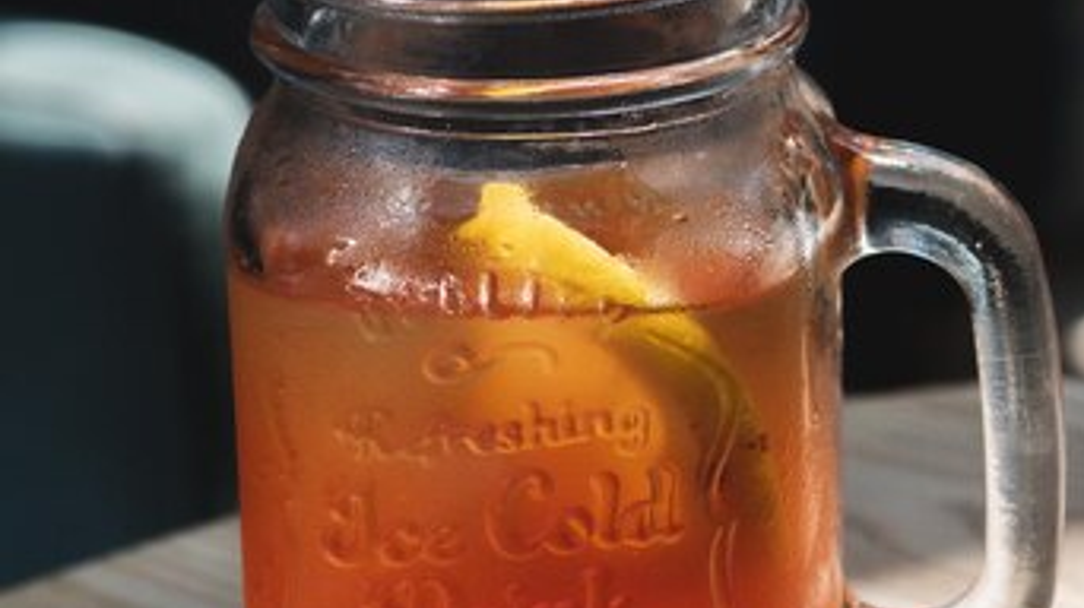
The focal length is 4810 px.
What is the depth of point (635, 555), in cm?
58.2
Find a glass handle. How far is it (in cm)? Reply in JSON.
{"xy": [1009, 419], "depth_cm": 62.0}
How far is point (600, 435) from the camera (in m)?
0.578
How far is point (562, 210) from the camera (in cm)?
57.8
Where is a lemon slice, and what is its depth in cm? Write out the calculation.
Pixel: (638, 337)
Edge pixels: (483, 185), (774, 511)
Size in pixels = √((774 − 483)² + (511 − 185)²) = 437 px
Real size ≈ 5.3 cm
Distance from the camera = focal length × real size / size in pixels = 4810 × 5.3 / 437 = 58.3 cm
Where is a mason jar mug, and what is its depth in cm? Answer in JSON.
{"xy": [578, 378], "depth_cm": 57.7}
